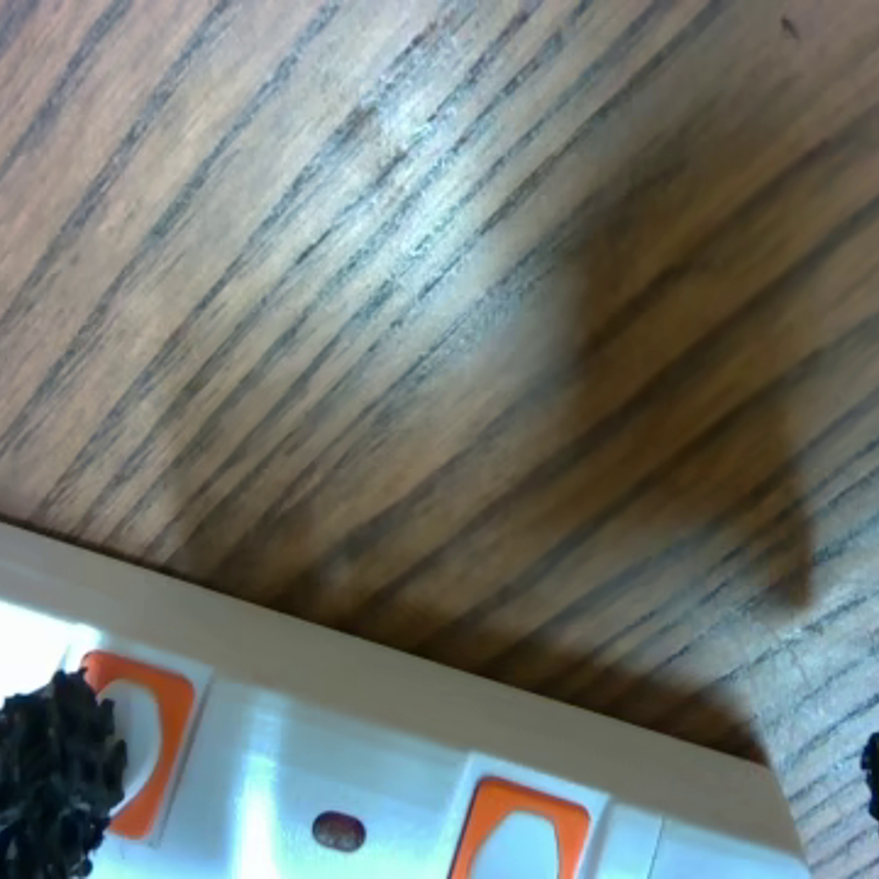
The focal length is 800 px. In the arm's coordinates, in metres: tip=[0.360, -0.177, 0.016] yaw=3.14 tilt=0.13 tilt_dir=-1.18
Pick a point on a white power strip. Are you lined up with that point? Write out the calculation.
White power strip: at (345, 760)
Where the gripper would land: (515, 624)
Offset right in the image ~ -0.021 m
Offset up in the image ~ -0.008 m
Image right, in the arm's axes = (cos(yaw), sin(yaw)) = (cos(3.14), sin(3.14)) = (-1.000, 0.002)
Image up, in the arm's axes = (-sin(yaw), cos(yaw)) = (-0.002, -1.000)
Move = offset right * image right + offset up * image up = -0.021 * (-1.000, 0.002) + (-0.008) * (-0.002, -1.000) = (0.021, 0.008) m
Goal = tip + move = (0.360, -0.177) + (0.021, 0.008) = (0.381, -0.169) m
Length of the move = sqrt(0.021**2 + 0.008**2) = 0.022 m
Lined up (within 0.02 m)? 0.022 >= 0.02, so no
